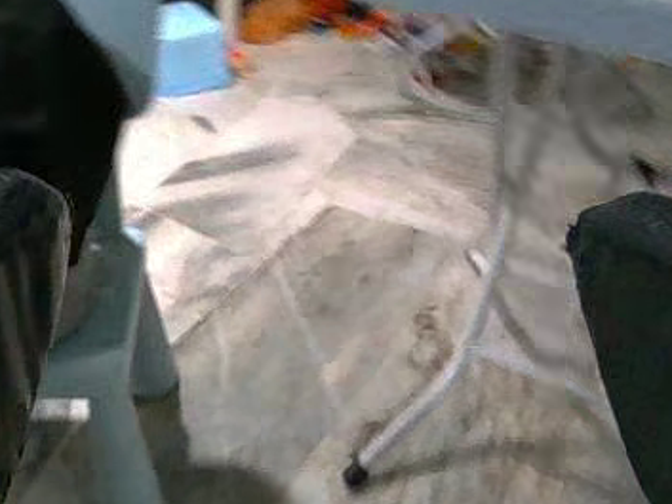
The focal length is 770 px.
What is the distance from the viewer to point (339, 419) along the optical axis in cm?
118.4

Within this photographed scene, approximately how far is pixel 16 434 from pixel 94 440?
88.9 cm

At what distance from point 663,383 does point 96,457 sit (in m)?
0.928

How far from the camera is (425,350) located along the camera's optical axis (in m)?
1.320

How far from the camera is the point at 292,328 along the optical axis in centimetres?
134.2

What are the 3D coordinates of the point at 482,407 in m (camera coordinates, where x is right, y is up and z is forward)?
(0.219, -0.236, 1.223)

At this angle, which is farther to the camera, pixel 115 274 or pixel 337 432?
pixel 337 432

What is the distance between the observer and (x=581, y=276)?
105mm

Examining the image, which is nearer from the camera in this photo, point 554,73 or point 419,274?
point 554,73

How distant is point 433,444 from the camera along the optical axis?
1157mm

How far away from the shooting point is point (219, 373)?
1243 mm

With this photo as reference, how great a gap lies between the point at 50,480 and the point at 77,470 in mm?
37

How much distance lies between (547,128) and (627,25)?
1.670ft

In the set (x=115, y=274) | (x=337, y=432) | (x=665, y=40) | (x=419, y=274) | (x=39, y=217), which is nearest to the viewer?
(x=39, y=217)

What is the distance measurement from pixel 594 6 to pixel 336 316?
2.969 feet

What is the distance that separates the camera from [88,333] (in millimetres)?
873

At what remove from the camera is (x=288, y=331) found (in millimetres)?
1338

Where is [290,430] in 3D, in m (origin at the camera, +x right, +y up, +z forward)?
(-0.072, -0.264, 1.160)

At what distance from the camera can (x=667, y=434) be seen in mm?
87

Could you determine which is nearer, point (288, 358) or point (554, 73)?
point (554, 73)

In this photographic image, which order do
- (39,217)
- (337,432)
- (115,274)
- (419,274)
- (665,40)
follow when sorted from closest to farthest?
1. (39,217)
2. (665,40)
3. (115,274)
4. (337,432)
5. (419,274)

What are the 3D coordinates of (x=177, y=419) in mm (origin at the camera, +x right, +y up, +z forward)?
(-242, -252, 1160)

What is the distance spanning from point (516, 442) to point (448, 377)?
0.161m
